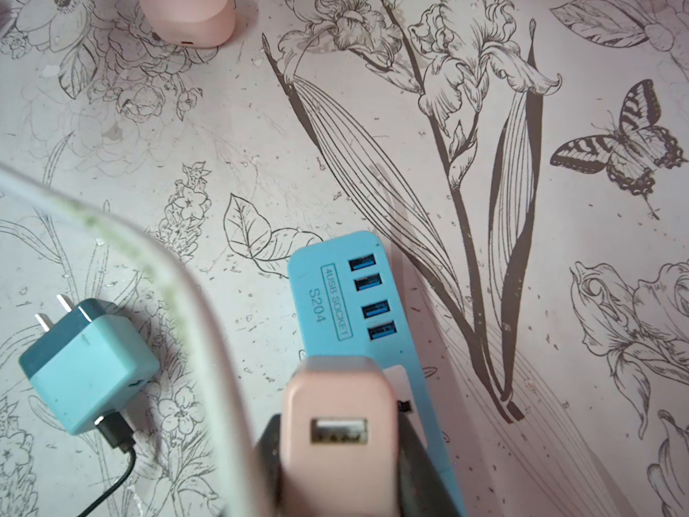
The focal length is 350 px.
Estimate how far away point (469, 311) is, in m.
0.193
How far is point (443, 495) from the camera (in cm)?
6.7
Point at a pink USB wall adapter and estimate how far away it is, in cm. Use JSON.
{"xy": [336, 401], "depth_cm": 7.6}
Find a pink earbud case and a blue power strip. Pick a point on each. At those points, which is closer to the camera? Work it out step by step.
Pink earbud case: at (189, 11), depth ~ 22.7 cm
Blue power strip: at (323, 304), depth ~ 16.4 cm
Compare the depths: 16.4 < 22.7
Answer: blue power strip
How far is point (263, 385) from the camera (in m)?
0.183
